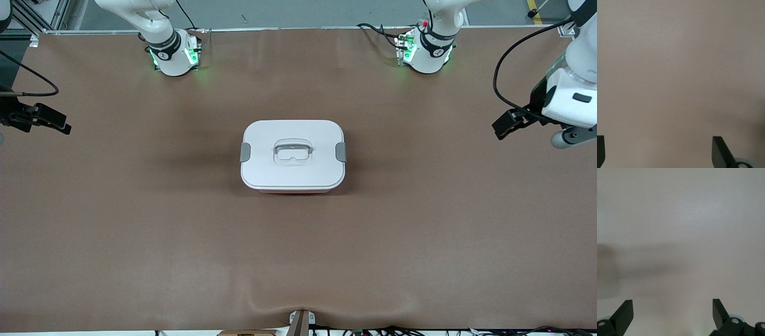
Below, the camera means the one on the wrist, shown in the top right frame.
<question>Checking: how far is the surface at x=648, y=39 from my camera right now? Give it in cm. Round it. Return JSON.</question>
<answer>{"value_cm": 60}</answer>
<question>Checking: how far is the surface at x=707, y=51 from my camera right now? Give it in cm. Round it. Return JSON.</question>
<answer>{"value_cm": 59}</answer>
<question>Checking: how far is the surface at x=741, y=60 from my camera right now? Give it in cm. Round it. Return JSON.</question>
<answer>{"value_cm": 59}</answer>
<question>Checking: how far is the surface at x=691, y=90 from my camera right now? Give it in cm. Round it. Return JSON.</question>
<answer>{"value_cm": 62}</answer>
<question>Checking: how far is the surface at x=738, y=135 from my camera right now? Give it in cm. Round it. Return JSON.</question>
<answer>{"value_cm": 62}</answer>
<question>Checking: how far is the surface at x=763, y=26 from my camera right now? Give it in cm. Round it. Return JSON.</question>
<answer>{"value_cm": 57}</answer>
